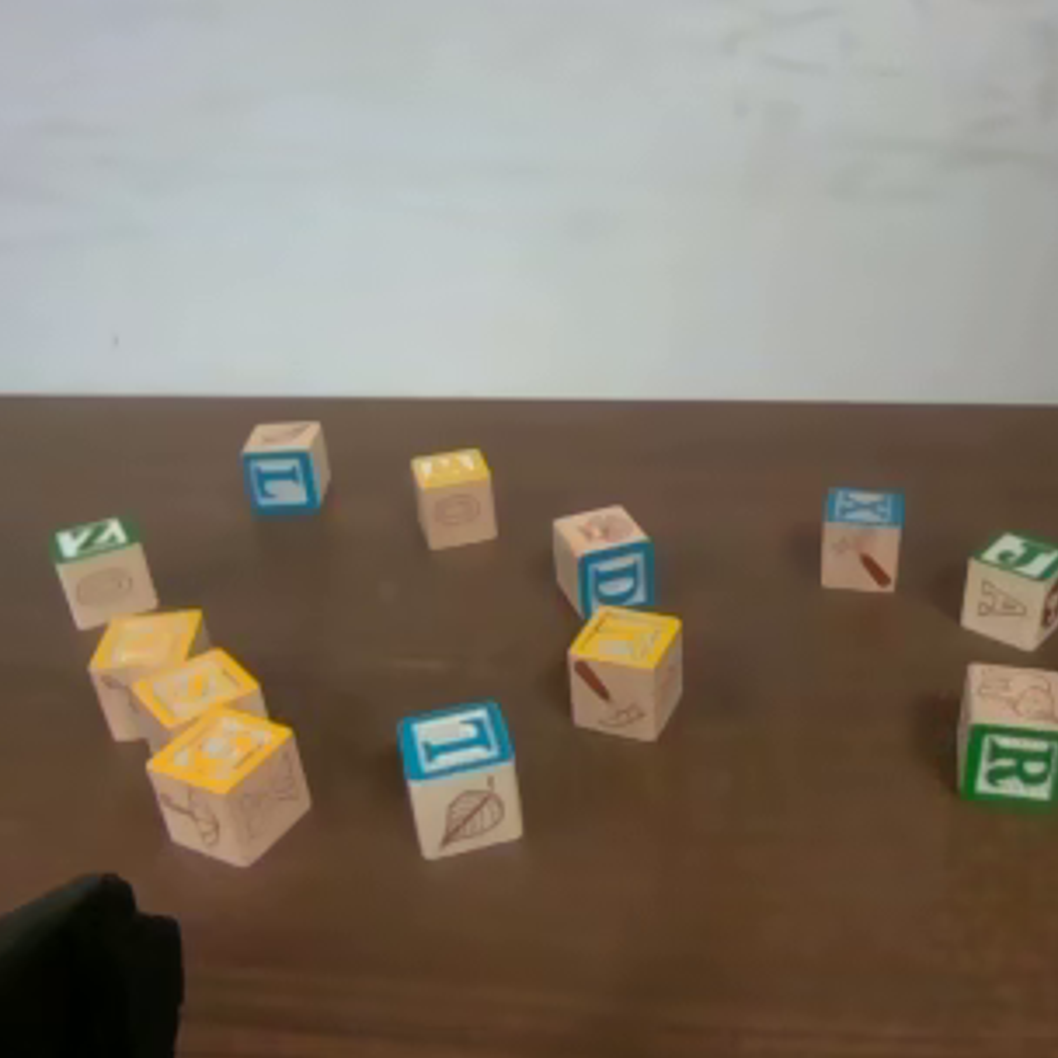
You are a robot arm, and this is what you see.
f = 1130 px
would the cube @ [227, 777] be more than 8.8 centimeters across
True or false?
False
